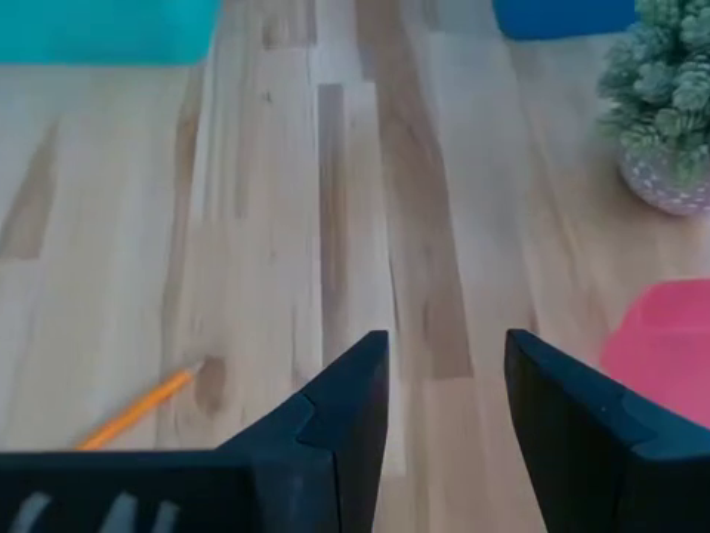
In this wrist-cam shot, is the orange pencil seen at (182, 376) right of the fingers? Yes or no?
No.
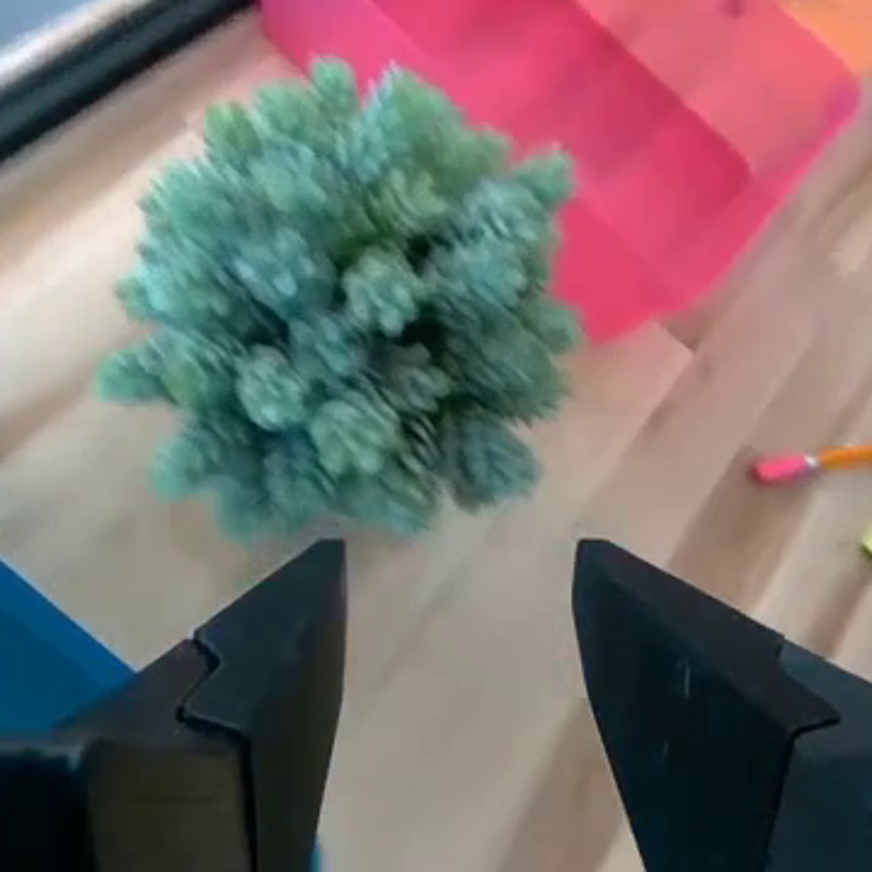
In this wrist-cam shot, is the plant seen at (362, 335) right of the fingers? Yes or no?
No.
